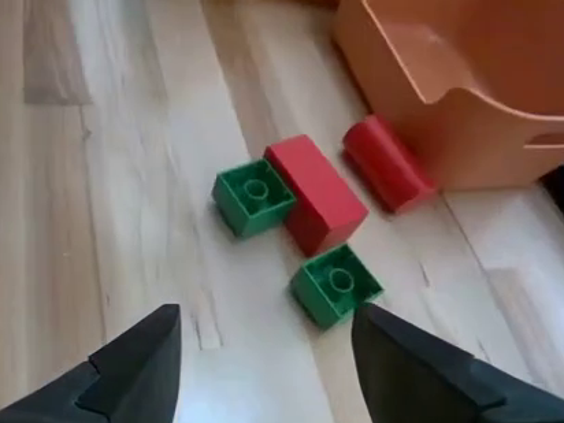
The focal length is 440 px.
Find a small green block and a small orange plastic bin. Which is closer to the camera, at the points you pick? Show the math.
Small green block: at (253, 197), depth ≈ 23.6 cm
Small orange plastic bin: at (500, 86), depth ≈ 35.4 cm
Comparison: 23.6 < 35.4
Answer: small green block
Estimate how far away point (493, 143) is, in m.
0.249
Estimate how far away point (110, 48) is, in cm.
30.4
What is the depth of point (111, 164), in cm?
25.3
